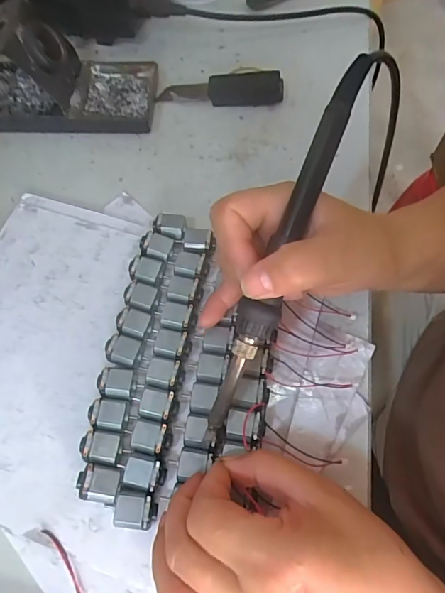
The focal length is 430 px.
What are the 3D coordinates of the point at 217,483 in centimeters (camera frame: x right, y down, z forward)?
(-0.3, 9.1, 20.8)

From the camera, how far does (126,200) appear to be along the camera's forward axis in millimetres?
342

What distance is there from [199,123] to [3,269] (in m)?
0.199

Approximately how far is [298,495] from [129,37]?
1.365 ft

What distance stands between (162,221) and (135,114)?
4.47 inches

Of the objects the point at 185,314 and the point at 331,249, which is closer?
the point at 331,249

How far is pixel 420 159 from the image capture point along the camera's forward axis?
4.431 feet

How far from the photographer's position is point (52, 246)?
0.322 metres

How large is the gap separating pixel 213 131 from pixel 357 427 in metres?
0.256

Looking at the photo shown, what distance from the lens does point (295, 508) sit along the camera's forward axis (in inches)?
7.69

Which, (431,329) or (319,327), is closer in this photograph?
(319,327)

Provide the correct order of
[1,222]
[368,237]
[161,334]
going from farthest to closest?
[1,222]
[161,334]
[368,237]

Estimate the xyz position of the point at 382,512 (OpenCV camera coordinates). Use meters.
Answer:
(0.128, 0.173, 0.348)

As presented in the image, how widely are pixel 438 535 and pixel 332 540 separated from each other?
0.178 metres

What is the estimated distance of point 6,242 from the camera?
323 millimetres

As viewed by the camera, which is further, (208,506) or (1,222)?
(1,222)

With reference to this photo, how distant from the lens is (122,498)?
231mm

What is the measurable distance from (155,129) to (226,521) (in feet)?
1.025

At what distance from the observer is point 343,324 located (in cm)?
29.4

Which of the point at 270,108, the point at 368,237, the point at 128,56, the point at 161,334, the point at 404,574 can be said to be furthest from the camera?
the point at 128,56

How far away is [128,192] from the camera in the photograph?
13.60 inches

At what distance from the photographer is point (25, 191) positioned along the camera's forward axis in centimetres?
35.1

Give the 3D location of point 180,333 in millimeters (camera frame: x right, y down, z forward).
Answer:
(-27, 24, 276)
